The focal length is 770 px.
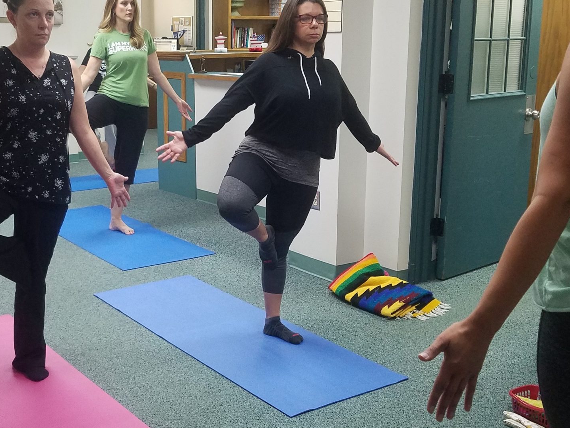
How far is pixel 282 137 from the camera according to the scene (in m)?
3.06

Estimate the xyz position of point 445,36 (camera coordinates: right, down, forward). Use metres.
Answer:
(0.79, -0.88, 3.94)

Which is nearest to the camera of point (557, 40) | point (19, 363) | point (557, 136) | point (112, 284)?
point (557, 136)

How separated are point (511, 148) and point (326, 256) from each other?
1198mm

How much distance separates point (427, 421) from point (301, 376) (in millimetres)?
527

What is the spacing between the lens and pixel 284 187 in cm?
310

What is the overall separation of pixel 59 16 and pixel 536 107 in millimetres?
4896

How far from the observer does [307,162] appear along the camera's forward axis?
3.12 metres

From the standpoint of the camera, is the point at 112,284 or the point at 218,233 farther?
the point at 218,233

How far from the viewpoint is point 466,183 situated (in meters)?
4.19

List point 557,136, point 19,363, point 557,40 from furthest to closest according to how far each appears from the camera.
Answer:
point 557,40, point 19,363, point 557,136

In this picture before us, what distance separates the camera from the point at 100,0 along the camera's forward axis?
843cm

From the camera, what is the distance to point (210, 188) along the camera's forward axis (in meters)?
5.96

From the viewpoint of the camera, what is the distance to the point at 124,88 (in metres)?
4.93

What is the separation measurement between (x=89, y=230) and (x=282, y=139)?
2.52 metres

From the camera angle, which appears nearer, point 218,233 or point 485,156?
point 485,156

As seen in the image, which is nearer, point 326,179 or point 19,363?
point 19,363

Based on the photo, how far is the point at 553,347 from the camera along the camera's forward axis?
128 centimetres

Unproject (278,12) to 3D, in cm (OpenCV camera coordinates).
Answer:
(-9, -252, 978)

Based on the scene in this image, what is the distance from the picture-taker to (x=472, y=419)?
2.72 meters

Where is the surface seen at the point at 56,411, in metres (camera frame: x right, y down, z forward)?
(-0.79, 0.69, 2.63)

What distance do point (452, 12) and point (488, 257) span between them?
4.59 feet

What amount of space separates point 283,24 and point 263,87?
0.27m
